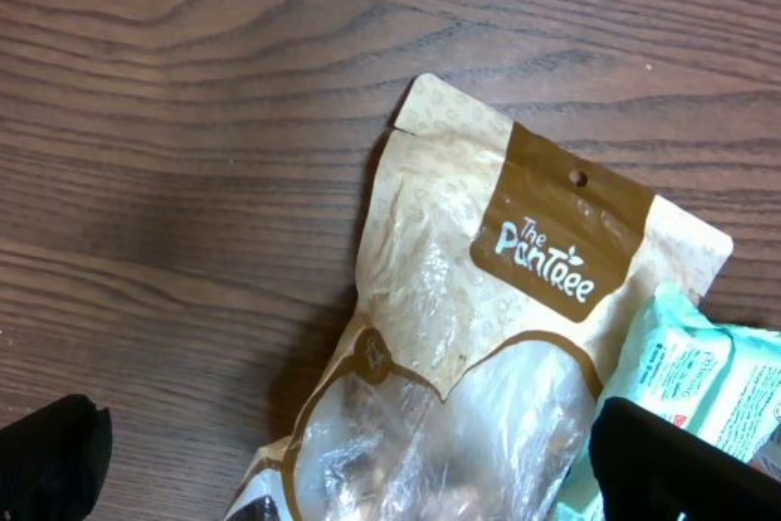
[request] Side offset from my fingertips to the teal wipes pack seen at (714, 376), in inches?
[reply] right by 6 inches
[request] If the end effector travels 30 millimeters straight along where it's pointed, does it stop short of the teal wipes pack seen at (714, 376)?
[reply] yep
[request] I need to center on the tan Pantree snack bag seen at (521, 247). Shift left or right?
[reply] right
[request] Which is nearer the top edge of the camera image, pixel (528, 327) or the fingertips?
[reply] pixel (528, 327)
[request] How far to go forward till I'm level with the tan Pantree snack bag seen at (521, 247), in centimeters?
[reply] 9 centimeters
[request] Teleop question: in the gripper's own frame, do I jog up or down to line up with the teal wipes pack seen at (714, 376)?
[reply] down
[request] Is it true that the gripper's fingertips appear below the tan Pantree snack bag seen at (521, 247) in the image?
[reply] yep
